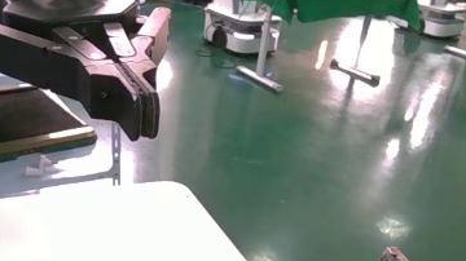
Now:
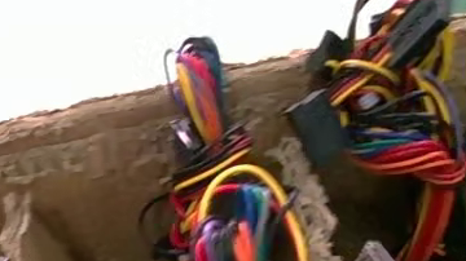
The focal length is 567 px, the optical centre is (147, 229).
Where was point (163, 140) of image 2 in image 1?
out of view
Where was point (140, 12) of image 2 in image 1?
out of view
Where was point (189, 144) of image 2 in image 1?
out of view
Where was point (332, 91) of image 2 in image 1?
out of view
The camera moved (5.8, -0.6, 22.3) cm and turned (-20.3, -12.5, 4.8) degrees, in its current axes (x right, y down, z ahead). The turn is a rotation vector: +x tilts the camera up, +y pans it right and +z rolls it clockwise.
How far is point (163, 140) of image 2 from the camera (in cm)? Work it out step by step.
Match in image 1: out of view, so can't triangulate
Depth by eye ≈ 23.2 cm
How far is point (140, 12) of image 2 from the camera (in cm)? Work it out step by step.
Match in image 1: out of view, so can't triangulate
Depth by eye ≈ 74.0 cm
